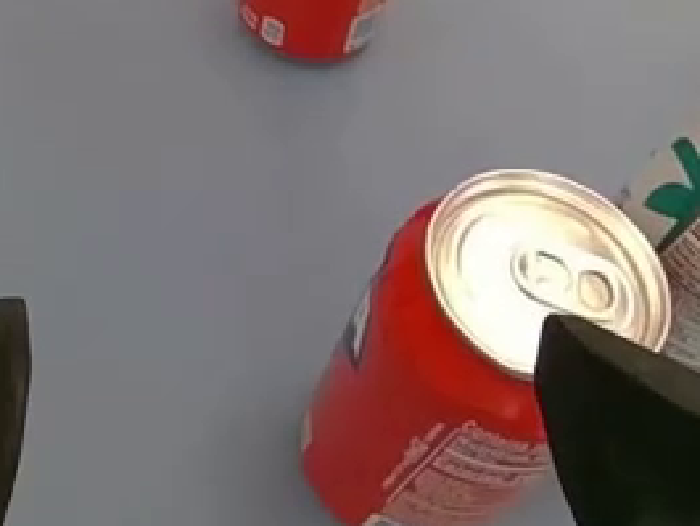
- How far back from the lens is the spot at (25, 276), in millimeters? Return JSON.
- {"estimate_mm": 298}
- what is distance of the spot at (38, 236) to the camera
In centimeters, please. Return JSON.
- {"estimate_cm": 31}
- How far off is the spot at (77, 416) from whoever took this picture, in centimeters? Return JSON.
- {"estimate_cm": 28}
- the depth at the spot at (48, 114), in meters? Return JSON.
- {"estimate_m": 0.34}
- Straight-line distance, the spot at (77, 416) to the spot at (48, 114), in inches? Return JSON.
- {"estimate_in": 5}
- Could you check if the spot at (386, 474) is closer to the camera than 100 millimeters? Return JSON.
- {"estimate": false}
